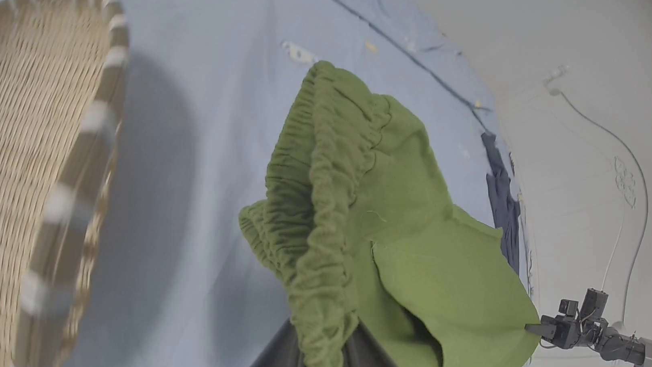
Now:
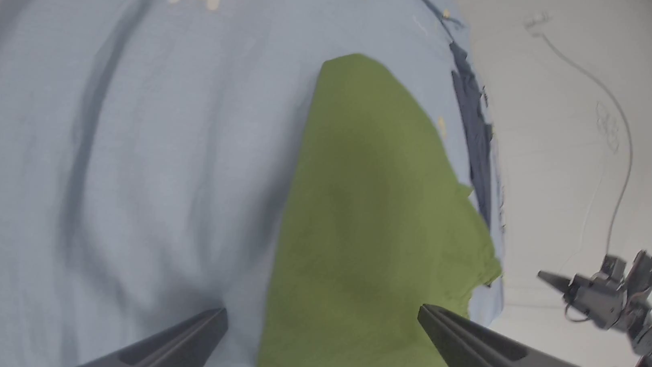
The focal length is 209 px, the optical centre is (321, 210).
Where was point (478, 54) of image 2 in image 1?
[504, 120]
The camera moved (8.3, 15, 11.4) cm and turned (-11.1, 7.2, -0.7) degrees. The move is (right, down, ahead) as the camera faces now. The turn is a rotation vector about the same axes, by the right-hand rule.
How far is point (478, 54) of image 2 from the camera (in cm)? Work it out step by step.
Match in image 1: (504, 120)
Lens distortion: too large to triangulate
Depth ≈ 80.3 cm
